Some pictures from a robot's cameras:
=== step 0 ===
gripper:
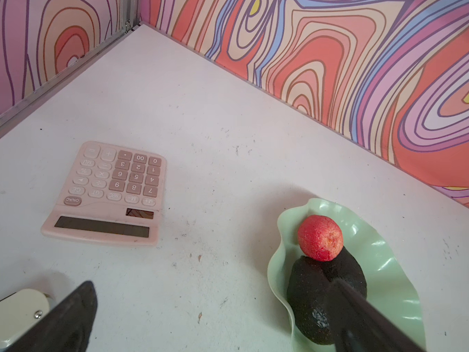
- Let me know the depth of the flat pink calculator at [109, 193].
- Approx. 27.9 cm
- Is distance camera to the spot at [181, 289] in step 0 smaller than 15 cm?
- Nope
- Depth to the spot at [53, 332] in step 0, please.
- Approx. 6.6 cm
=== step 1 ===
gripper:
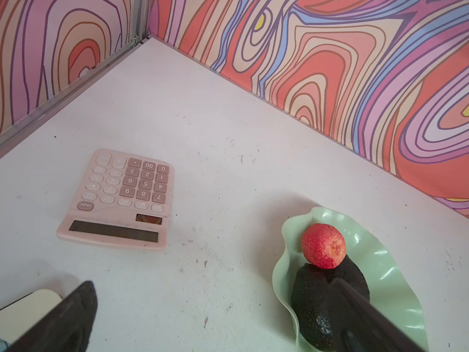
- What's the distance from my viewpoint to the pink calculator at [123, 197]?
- Approx. 29.8 cm
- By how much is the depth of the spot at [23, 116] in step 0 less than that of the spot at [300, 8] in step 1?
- 18.0 cm
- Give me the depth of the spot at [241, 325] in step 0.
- Approx. 29.9 cm
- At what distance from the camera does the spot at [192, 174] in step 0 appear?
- Approx. 37.6 cm
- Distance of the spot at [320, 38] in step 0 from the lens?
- Approx. 50.9 cm
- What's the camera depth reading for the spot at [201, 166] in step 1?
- Approx. 40.8 cm
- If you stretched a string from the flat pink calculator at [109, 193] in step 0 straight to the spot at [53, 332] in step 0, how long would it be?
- Approx. 23.7 cm
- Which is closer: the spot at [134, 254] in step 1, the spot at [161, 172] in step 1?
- The spot at [134, 254] in step 1
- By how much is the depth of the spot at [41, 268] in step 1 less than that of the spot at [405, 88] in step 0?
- 30.4 cm
